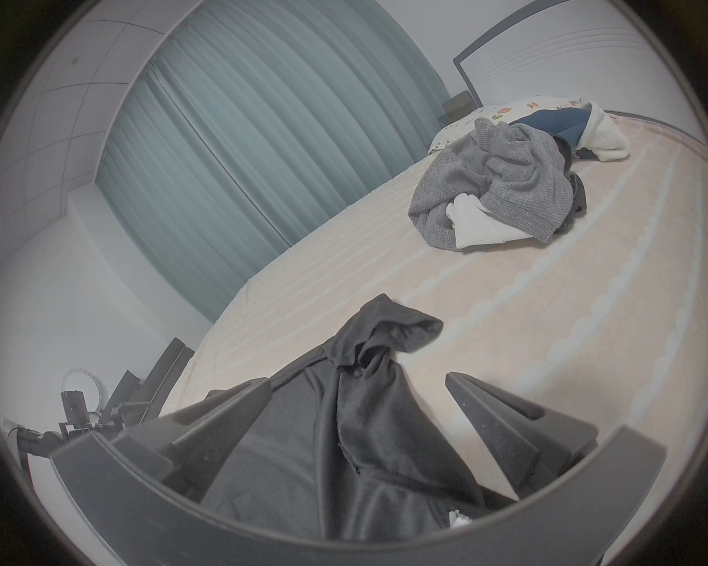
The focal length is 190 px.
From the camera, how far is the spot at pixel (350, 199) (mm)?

It's roughly 1368 mm from the lens.

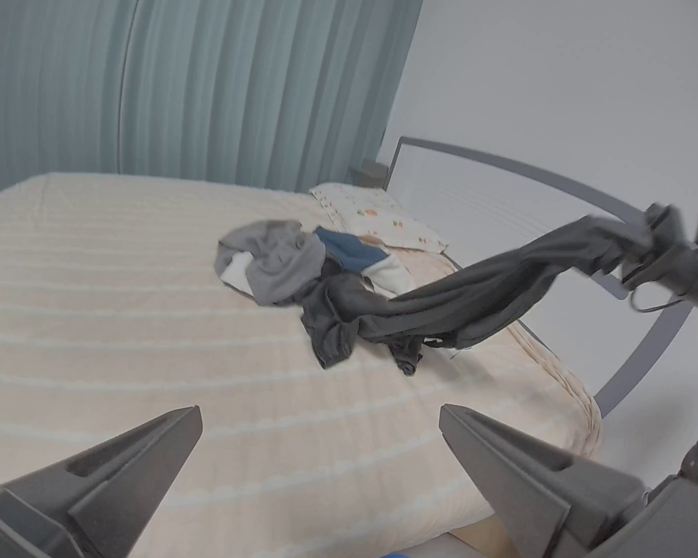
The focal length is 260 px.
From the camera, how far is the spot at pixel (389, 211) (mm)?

It's roughly 1053 mm from the lens.

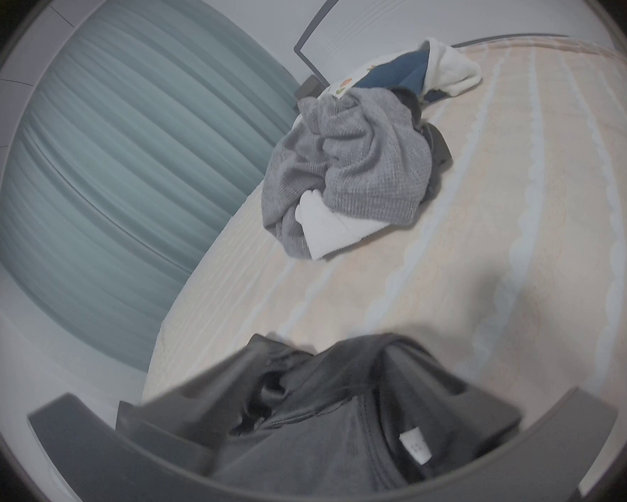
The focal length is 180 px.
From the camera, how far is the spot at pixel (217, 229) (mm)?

It's roughly 1305 mm from the lens.

